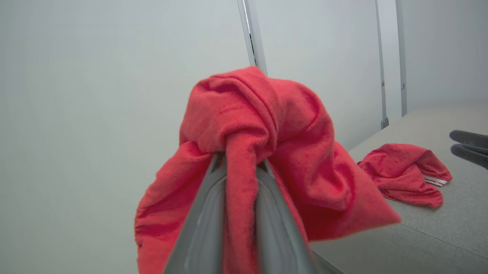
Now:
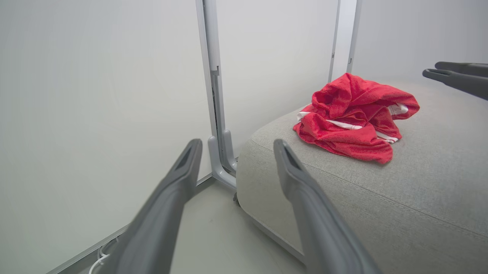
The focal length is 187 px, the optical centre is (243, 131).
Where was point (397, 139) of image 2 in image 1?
[447, 181]
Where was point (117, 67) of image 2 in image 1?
hidden
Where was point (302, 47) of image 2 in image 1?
[348, 84]
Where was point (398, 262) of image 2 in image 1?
out of view
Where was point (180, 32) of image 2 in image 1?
hidden
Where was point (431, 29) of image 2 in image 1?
[485, 50]
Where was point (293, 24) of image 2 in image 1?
[336, 68]
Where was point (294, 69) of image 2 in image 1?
[343, 105]
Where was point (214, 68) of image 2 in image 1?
hidden
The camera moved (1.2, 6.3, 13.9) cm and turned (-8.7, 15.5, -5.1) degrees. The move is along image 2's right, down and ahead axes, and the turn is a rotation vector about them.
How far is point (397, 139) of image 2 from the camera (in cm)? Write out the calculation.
Same point in image 1: (447, 181)
Lens distortion: too large to triangulate
Estimated depth ≈ 37.2 cm
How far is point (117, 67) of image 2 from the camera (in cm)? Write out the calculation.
Same point in image 1: hidden, so can't triangulate
Estimated depth ≈ 45.8 cm
